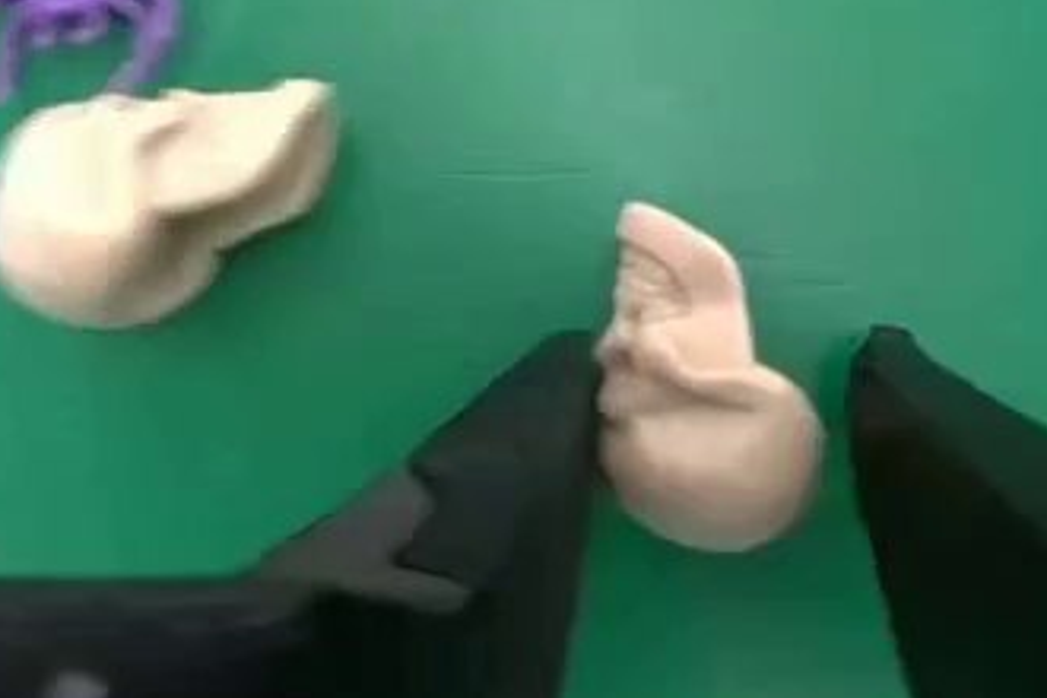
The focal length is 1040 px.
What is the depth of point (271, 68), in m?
0.119
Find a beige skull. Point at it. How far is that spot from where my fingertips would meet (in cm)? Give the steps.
Where the fingertips would meet: pixel (726, 376), depth: about 10.9 cm
Beige skull: pixel (696, 404), depth: about 10.4 cm
Ahead = object depth - fingertip depth = 10.4 - 10.9 = -0.5 cm
Right of the fingertips: about -0.3 cm
Down from the fingertips: about 0.2 cm
Total distance = sqrt(ahead^2 + right^2 + down^2) = sqrt((-0.5)^2 + (-0.3)^2 + 0.2^2) = 0.6 cm
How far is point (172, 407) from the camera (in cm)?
11.2
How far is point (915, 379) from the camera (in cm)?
9.3
